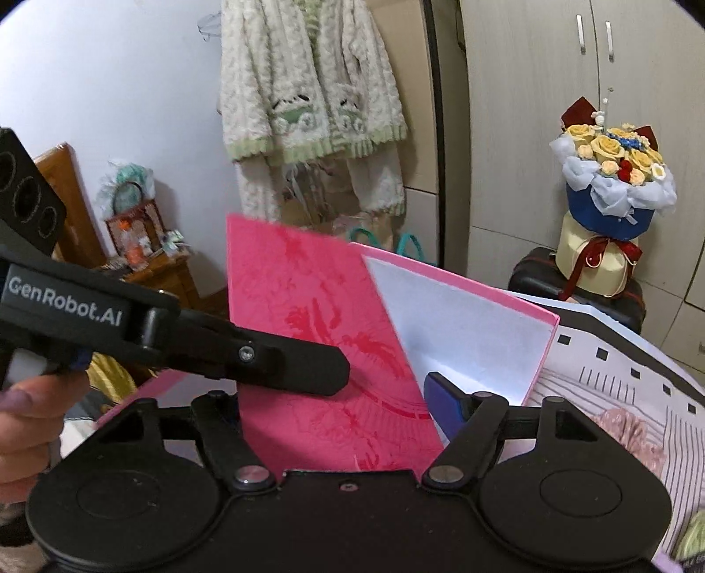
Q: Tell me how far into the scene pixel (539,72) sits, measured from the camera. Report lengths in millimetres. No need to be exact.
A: 546 mm
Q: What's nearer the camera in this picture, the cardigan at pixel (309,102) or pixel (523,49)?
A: pixel (523,49)
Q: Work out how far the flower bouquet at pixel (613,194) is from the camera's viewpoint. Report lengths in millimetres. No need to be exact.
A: 394 mm
